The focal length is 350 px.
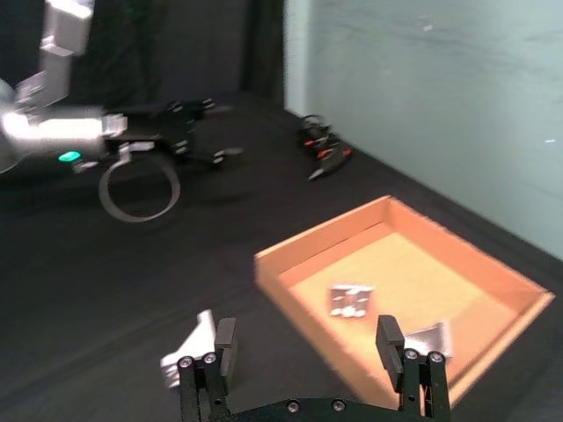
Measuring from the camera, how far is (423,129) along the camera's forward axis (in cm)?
83.2

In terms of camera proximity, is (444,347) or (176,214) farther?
(176,214)

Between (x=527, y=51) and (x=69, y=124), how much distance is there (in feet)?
2.395

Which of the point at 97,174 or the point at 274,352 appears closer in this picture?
the point at 274,352

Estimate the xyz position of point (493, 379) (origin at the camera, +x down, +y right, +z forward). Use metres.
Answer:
(0.143, 0.182, 0.293)

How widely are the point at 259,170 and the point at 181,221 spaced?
0.558 ft

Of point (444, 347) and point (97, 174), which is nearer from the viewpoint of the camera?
point (444, 347)

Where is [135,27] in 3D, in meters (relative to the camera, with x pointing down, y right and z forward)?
(-0.419, -0.332, 0.781)

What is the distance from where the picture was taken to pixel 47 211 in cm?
43.8

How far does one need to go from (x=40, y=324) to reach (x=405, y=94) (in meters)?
0.844

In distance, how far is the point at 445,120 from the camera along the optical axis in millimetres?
777

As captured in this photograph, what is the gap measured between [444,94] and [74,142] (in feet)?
2.392

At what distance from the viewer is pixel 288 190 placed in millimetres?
518

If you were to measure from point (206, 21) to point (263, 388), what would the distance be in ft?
2.776

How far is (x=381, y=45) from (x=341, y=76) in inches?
6.59

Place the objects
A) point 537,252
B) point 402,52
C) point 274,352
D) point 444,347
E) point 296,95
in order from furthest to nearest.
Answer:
point 296,95 → point 402,52 → point 537,252 → point 274,352 → point 444,347

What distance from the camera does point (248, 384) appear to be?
0.914 feet

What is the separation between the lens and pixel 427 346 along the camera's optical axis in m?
0.298

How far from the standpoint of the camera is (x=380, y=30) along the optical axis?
85.1 cm

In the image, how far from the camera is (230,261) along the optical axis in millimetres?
390

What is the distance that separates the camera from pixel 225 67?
911 millimetres

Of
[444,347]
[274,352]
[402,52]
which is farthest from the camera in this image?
[402,52]

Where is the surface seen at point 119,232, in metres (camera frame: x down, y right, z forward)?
(0.025, -0.195, 0.415)
